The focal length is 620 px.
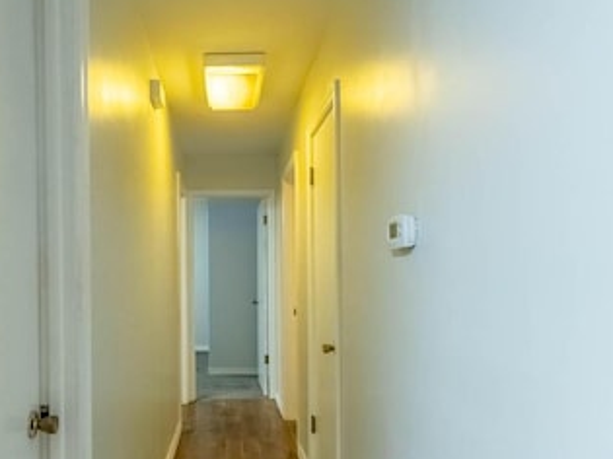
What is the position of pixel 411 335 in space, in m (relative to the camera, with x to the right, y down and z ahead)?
(0.27, 0.29, 1.67)

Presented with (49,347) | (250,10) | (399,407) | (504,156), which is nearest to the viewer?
(504,156)

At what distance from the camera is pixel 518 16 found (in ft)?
3.67

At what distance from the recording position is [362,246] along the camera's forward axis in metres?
2.26

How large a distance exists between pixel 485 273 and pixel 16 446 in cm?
101

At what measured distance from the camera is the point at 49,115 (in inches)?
55.8

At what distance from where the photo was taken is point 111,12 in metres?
1.99

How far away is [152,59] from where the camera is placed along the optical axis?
3096 mm

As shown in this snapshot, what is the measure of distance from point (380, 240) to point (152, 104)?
160 cm

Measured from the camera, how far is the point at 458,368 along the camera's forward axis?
1350 millimetres

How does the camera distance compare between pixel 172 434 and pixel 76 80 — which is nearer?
pixel 76 80

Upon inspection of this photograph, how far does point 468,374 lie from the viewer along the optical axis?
130 centimetres

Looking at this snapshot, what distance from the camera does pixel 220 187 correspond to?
211 inches

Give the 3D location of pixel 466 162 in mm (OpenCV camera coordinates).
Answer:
(318, -133, 1324)

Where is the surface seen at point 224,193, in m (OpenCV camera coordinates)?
(-0.73, -0.31, 5.37)

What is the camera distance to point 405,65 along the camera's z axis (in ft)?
5.67

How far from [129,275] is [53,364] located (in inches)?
36.2

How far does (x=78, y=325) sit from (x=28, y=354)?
0.18 meters

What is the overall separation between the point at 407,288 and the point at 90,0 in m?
1.15

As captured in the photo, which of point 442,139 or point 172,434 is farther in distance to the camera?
point 172,434

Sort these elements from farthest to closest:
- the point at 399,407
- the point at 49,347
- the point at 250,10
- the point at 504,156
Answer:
the point at 250,10 > the point at 399,407 > the point at 49,347 > the point at 504,156

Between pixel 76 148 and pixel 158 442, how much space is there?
2.11m

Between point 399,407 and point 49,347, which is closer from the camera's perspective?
point 49,347
